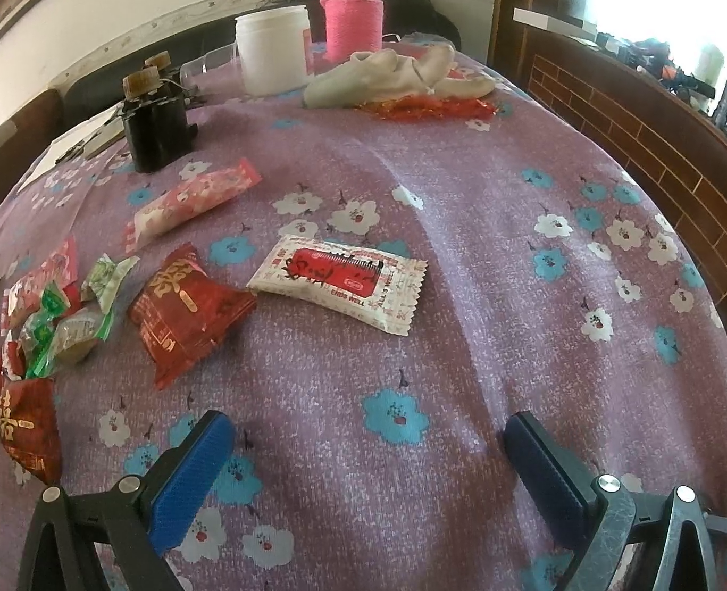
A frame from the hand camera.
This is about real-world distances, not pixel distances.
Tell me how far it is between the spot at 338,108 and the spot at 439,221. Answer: 15.6 centimetres
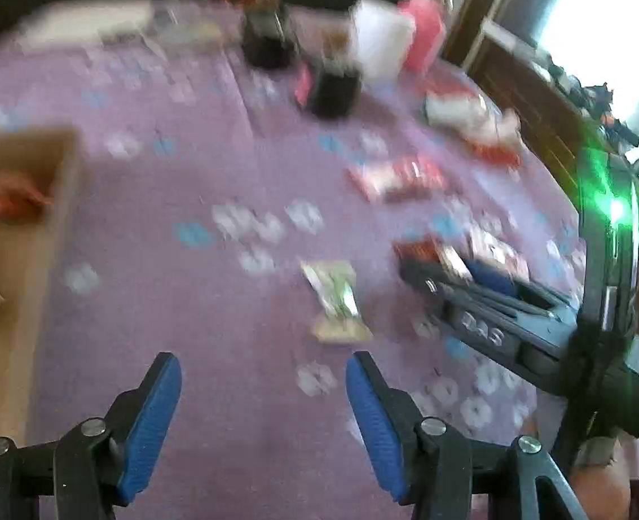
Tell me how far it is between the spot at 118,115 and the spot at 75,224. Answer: 12.6 centimetres
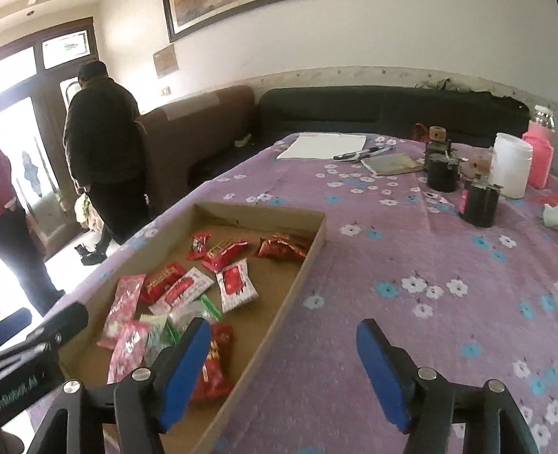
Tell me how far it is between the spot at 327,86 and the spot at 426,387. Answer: 173.2 centimetres
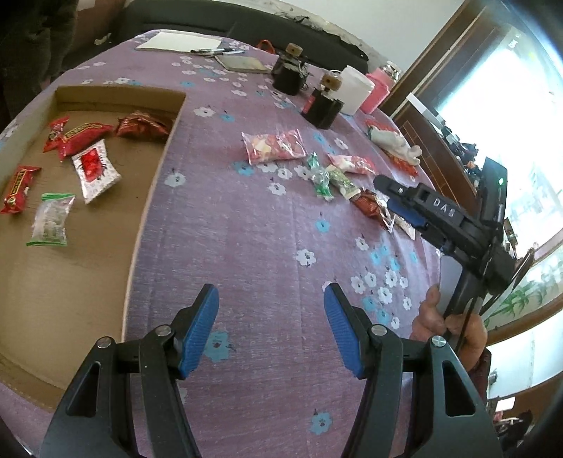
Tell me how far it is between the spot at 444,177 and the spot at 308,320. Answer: 108.3 centimetres
